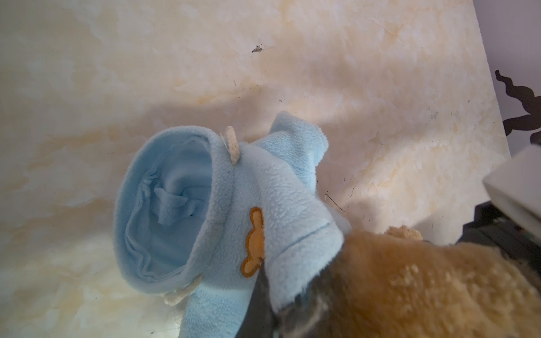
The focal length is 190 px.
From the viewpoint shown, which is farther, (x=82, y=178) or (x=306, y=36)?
(x=306, y=36)

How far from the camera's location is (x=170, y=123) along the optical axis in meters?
0.173

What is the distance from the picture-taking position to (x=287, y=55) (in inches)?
8.98

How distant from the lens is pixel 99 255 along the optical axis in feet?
0.477

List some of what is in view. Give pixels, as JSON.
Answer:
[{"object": "blue shirt", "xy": [263, 190]}]

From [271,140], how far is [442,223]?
0.358 metres

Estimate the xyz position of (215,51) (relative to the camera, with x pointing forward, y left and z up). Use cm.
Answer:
(19.5, 5.9, 10.6)

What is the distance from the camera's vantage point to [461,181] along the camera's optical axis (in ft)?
1.147

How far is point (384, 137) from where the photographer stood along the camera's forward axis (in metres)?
0.280

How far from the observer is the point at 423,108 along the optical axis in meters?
0.324

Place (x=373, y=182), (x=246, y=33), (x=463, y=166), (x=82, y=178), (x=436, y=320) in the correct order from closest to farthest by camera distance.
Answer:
(x=436, y=320) → (x=82, y=178) → (x=246, y=33) → (x=373, y=182) → (x=463, y=166)

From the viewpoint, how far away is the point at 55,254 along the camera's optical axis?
13.6 centimetres

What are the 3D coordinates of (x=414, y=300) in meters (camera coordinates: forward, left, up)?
(0.077, -0.057, -0.053)

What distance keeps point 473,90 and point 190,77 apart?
55.3 cm

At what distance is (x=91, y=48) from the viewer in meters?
0.155

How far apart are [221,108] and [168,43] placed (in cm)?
7.3

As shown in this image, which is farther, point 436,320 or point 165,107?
point 165,107
